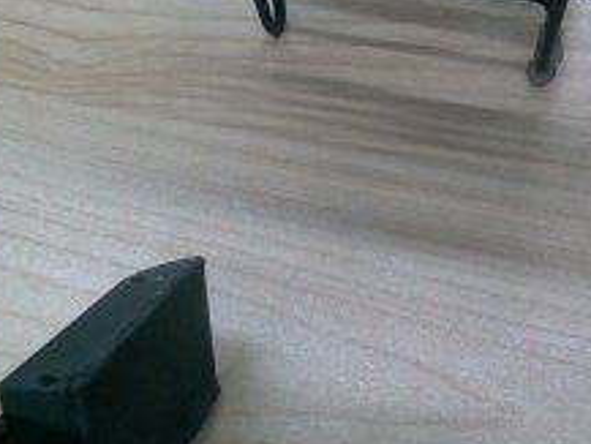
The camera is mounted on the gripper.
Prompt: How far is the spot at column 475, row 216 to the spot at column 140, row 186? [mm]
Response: 68 mm

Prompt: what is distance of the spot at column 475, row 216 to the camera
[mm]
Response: 113 mm

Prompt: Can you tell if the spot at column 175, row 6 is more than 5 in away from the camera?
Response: yes

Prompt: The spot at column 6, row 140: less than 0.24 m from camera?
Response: yes

